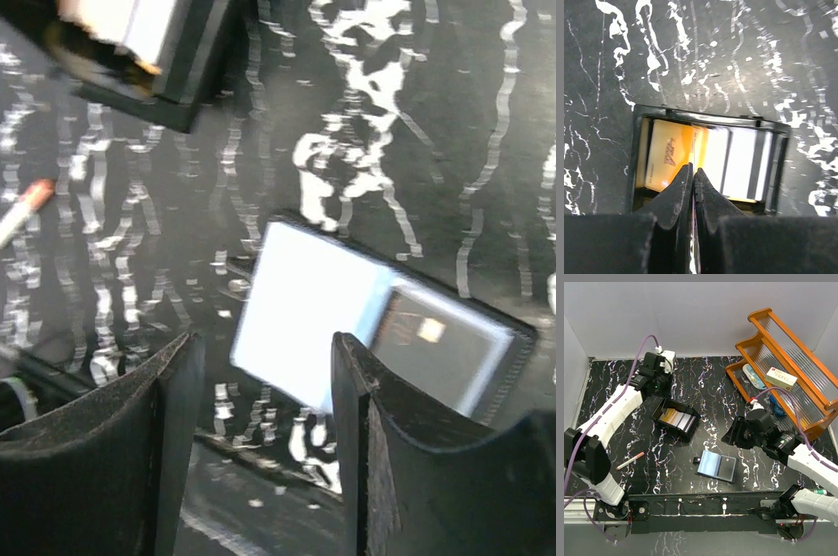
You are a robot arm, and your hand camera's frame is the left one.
What forward distance along the approach axis separates the fingertips from the holder at pixel (x=448, y=341)?
51mm ahead.

how much left or right till im lined up with the holder at pixel (x=448, y=341)
Best guess: 85mm to the right.

